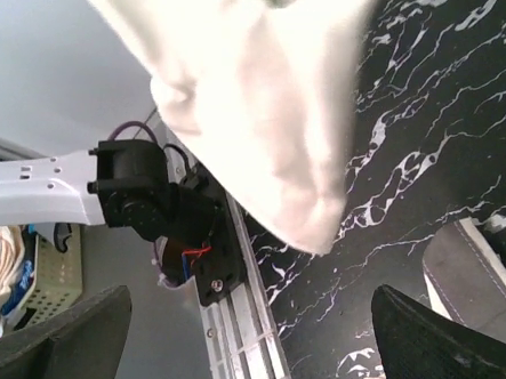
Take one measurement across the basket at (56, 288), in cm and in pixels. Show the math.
Physical size ≈ 7.7 cm
Edge pixels: (34, 274), (81, 274)
Size in pixels = 81 - 34 = 47 px
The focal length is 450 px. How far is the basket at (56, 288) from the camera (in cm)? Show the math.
Distance from the camera = focal length * physical size / size in pixels = 450 * 7.7 / 47 = 73.7 cm
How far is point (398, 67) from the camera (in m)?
0.410
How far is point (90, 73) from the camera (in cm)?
68.8
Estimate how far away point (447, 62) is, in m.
0.373
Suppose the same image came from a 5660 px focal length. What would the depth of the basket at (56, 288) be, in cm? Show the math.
Distance from the camera = focal length * physical size / size in pixels = 5660 * 7.7 / 47 = 927.3 cm
